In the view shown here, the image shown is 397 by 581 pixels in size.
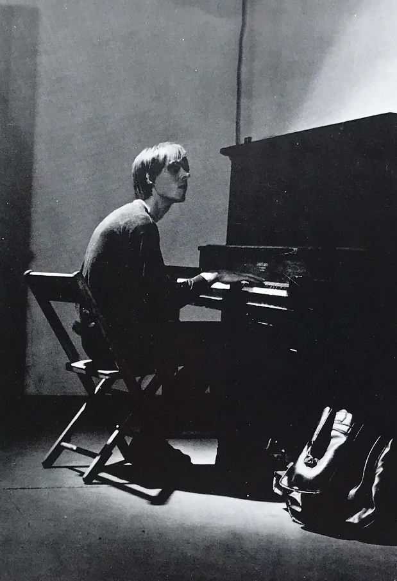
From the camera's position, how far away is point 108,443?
294cm

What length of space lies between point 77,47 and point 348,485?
345cm

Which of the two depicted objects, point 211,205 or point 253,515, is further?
point 211,205

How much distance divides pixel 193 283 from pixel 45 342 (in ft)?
5.10

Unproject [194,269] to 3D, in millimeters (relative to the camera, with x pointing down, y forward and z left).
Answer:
(-136, 4062, 24)

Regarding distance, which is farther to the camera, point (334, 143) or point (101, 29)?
point (101, 29)

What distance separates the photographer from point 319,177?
11.1 feet

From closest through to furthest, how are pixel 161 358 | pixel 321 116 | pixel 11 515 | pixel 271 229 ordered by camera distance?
1. pixel 11 515
2. pixel 161 358
3. pixel 271 229
4. pixel 321 116

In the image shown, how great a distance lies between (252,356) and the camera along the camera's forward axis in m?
3.31

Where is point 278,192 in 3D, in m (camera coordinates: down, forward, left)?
(-0.57, 3.70, -0.46)

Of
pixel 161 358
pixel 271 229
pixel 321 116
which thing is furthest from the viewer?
pixel 321 116

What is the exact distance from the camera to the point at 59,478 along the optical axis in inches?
119

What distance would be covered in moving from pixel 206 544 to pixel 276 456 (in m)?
1.13

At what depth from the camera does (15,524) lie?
2.40 meters

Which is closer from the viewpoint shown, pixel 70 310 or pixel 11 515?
pixel 11 515

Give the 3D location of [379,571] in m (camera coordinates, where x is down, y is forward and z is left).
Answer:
(0.94, 2.13, -0.60)

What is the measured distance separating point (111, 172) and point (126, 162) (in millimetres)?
139

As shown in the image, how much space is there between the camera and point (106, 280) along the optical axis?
3.12 metres

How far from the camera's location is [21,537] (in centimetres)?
229

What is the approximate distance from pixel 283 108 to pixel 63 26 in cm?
168

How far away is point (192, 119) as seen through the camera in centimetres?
478

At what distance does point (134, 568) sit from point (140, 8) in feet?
12.8

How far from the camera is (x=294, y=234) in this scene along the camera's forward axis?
3525mm
